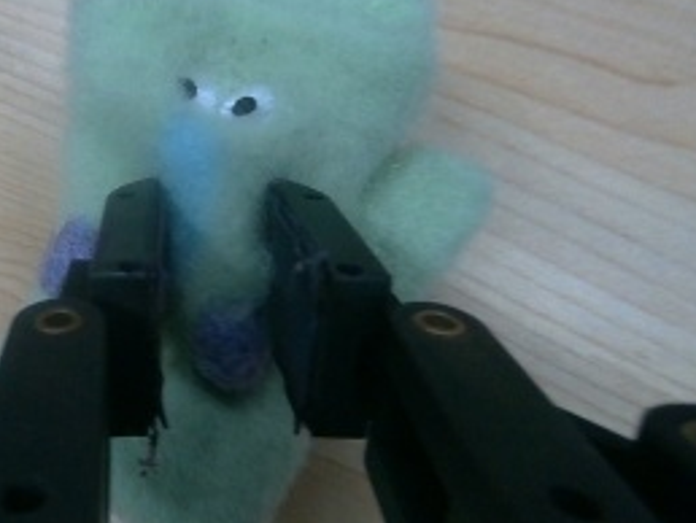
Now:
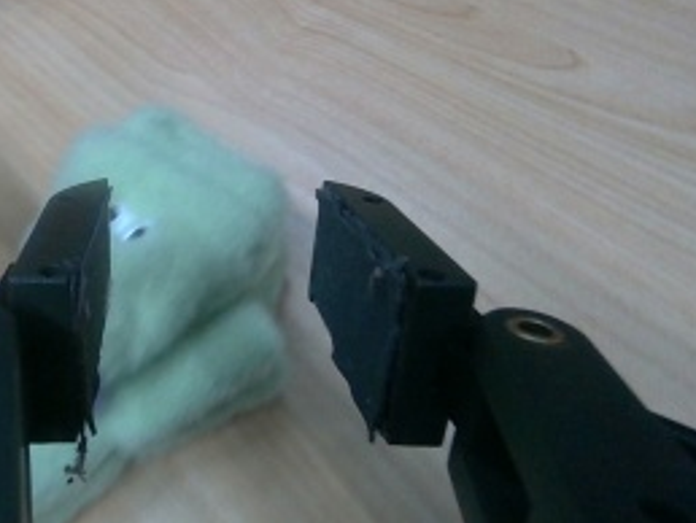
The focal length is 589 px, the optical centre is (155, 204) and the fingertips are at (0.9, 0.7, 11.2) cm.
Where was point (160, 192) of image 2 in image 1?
[260, 39]
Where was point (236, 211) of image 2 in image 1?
[387, 38]
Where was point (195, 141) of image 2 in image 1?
out of view
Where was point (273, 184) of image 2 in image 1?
out of view
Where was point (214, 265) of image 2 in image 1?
[381, 127]
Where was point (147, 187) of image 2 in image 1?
[236, 36]
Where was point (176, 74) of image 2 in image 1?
out of view
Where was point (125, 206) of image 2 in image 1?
[208, 75]
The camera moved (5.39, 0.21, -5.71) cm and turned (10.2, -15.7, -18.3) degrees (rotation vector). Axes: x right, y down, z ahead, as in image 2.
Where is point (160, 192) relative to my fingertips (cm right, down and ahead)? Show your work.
Match in image 1: (260, 39)
Lens distortion: small
With the camera's turn undone = (260, 39) rotated by (-10.2, 15.7, 18.3) degrees = (466, 206)
Parallax in x = 466 - 160 = 306 px
Pixels from centre = 466 - 155 = 311 px
Depth = (focal length * move right - pixels from centre * move ahead) / parallax = (589 * 5.39 - 311 * (-5.71)) / 306 = (3174.71 - (-1775.81)) / 306 = 4950.52 / 306 = 16.2 cm
Right of the camera = (x - centre x) * depth / focal length = (160 - 155) * 16.2 / 589 = 0.1 cm
Down from the camera = (y - centre y) * depth / focal length = (192 - 204) * 16.2 / 589 = -0.3 cm
From the fingertips = (right, down, depth) - fingertips = (0.1, -0.3, 16.2) - (0.9, 0.7, 11.2) = (-0.8, -1.0, 5.0) cm
Between the fingers? no
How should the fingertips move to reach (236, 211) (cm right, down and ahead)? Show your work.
Match in image 1: (387, 38)
Lens distortion: small
With the camera's turn undone = (387, 38) rotated by (-10.2, 15.7, 18.3) degrees = (623, 247)
Parallax in x = 623 - 236 = 387 px
Pixels from centre = 623 - 155 = 468 px
Depth = (focal length * move right - pixels from centre * move ahead) / parallax = (589 * 5.39 - 468 * (-5.71)) / 387 = (3174.71 - (-2672.28)) / 387 = 5846.99 / 387 = 15.1 cm
Right of the camera = (x - centre x) * depth / focal length = (236 - 155) * 15.1 / 589 = 2.1 cm
Down from the camera = (y - centre y) * depth / focal length = (211 - 204) * 15.1 / 589 = 0.2 cm
From the fingertips = (right, down, depth) - fingertips = (2.1, 0.2, 15.1) - (0.9, 0.7, 11.2) = (1.2, -0.5, 3.9) cm
Between the fingers? no
